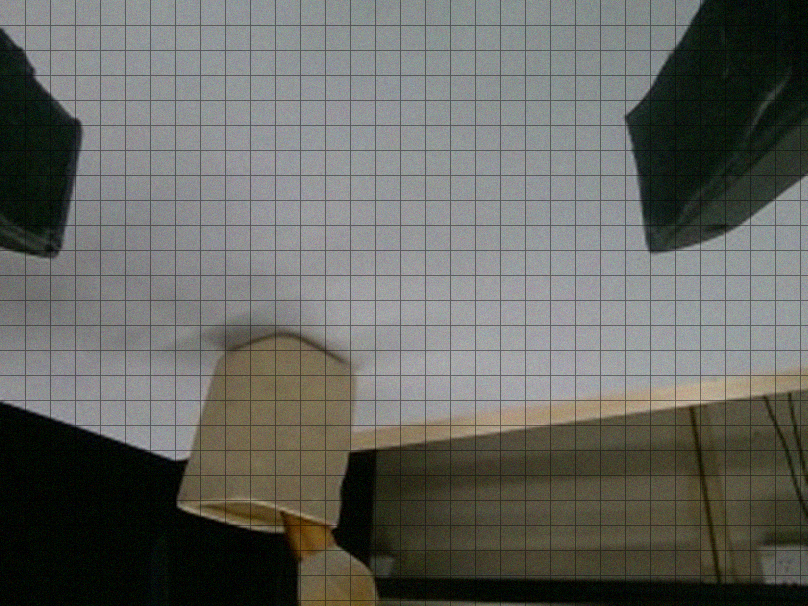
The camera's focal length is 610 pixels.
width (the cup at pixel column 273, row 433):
9.9 centimeters
